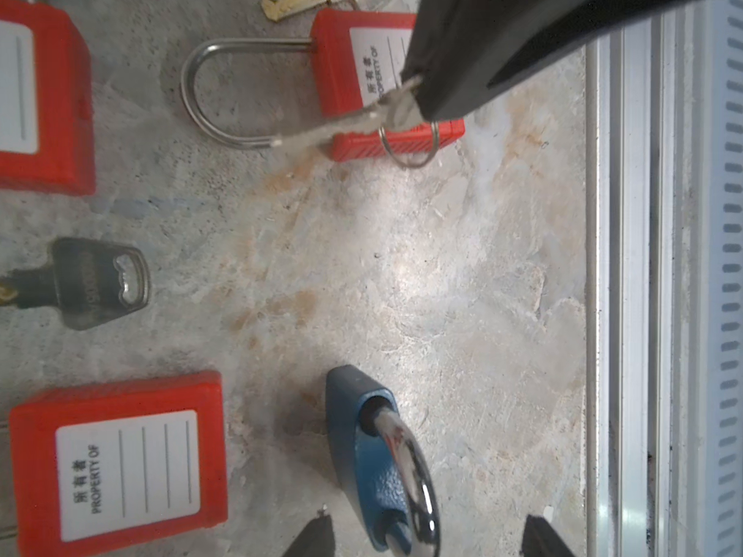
I need to know whether the rail at <632, 293> is less than 40 centimetres from the hand's fingertips.
Answer: yep
Please find the distance between the blue padlock at <377, 464> and the gripper's fingertips. A rough figure will do.
Answer: 3 centimetres
